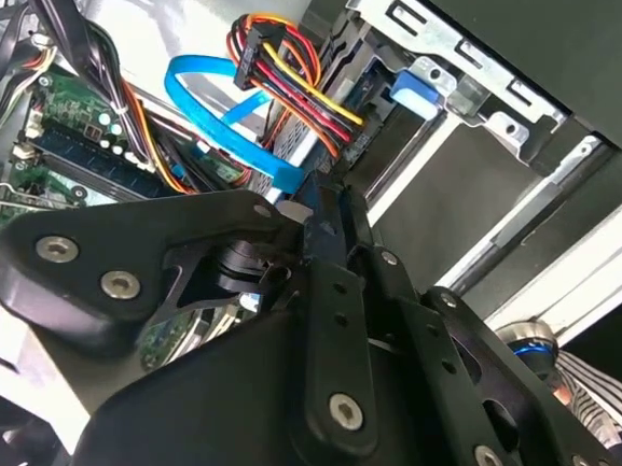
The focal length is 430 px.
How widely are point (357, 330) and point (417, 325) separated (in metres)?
0.02

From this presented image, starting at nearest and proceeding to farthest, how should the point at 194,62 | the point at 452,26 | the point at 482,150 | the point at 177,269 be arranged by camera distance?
the point at 177,269
the point at 452,26
the point at 194,62
the point at 482,150

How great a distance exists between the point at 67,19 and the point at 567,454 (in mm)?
208

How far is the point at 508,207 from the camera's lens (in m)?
0.17

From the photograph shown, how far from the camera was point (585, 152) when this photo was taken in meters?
0.15

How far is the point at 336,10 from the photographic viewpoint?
4.76 inches

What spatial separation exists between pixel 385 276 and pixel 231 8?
0.23 meters

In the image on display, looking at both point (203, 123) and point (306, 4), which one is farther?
point (306, 4)

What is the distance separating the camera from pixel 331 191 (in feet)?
0.46

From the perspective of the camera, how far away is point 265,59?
0.487 ft

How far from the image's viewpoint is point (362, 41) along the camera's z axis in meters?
0.17

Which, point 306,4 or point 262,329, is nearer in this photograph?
point 262,329

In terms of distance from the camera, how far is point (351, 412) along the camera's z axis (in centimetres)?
6.4

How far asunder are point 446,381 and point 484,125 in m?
0.10

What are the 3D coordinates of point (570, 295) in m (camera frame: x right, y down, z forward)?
(0.251, 0.060, 0.416)

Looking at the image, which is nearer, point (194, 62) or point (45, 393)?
point (45, 393)

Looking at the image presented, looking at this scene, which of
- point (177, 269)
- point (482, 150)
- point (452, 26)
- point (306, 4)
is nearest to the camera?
point (177, 269)

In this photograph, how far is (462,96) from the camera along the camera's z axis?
14.9cm

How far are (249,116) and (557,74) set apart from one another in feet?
0.69

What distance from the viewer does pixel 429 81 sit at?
143 millimetres

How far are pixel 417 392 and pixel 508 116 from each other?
0.364 ft

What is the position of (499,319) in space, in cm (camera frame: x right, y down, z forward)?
(18.9, 8.6, 43.1)

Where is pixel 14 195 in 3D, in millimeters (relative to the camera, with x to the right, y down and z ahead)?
(-216, -28, 304)
